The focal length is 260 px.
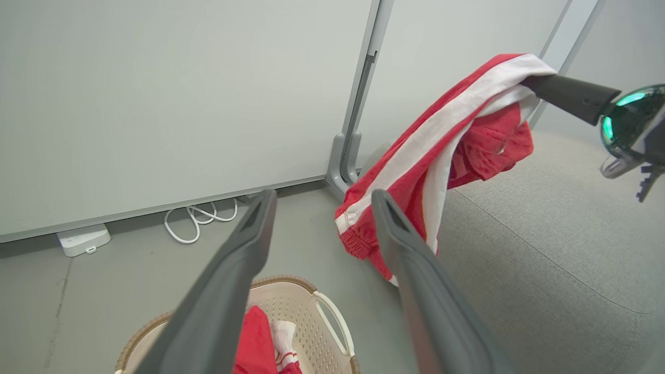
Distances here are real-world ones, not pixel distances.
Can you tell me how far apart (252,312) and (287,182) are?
0.462m

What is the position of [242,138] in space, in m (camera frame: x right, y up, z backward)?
(-0.231, 0.106, -0.667)

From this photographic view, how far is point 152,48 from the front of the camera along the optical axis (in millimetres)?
464

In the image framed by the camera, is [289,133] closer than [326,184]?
Yes

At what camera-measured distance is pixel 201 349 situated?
0.172 feet

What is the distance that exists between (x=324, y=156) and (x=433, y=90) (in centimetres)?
50.5

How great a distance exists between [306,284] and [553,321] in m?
0.363

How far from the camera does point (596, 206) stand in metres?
0.444

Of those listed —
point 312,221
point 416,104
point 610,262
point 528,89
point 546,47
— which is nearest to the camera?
point 528,89

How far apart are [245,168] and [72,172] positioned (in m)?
0.364

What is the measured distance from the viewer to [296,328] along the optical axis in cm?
46.9

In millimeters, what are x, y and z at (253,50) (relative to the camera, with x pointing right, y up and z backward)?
(-172, 289, -564)

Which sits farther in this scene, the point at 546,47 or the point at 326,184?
the point at 546,47

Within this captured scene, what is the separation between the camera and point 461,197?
451 millimetres

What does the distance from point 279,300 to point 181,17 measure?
1.824 feet

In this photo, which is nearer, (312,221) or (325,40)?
(325,40)

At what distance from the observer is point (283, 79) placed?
64.0 cm

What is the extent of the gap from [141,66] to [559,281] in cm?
77.2

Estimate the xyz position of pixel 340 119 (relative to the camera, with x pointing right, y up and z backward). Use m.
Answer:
(0.030, 0.191, -0.814)

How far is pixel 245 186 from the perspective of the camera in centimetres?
75.5

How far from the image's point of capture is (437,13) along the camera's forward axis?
0.779 metres

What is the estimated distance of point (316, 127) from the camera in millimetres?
778

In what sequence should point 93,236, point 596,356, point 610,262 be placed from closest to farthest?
point 596,356
point 610,262
point 93,236
